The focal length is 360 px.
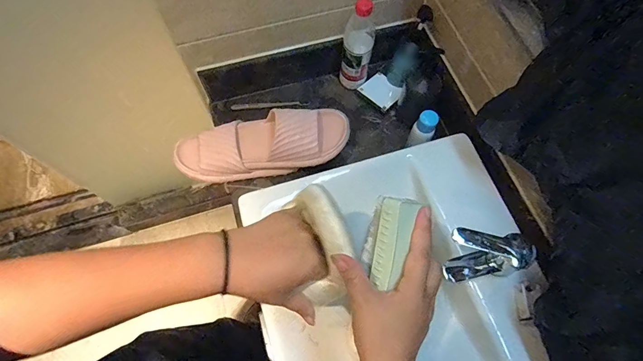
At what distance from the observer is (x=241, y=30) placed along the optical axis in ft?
2.27

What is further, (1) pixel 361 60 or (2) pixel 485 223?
(1) pixel 361 60

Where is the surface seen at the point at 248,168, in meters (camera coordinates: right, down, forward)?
(-0.144, -0.025, 0.711)

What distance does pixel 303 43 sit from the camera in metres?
0.76

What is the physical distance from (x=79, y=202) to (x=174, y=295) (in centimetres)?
129.6

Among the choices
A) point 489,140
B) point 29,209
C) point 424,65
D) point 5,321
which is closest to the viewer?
point 5,321

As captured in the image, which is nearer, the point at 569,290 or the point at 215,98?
the point at 569,290

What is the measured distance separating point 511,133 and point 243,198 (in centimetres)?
42.4

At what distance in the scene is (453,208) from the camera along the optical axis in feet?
2.00

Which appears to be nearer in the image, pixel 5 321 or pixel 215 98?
pixel 5 321

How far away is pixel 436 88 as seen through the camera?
0.70m

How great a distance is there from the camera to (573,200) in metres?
0.45

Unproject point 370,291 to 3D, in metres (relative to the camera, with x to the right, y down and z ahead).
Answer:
(0.045, 0.103, 0.335)

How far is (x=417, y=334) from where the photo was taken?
34.5 centimetres

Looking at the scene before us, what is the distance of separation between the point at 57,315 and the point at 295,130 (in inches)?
17.90

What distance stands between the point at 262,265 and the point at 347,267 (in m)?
0.08

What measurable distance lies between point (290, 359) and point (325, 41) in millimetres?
609

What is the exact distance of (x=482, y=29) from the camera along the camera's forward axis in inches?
23.99

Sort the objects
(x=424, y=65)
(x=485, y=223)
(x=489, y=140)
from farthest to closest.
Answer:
(x=424, y=65), (x=485, y=223), (x=489, y=140)

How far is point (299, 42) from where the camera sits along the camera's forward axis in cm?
75.5

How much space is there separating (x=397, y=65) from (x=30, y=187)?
4.444 ft

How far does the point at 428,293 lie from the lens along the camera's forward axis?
354mm

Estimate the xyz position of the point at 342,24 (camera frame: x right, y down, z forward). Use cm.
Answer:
(4.2, -32.0, 73.7)
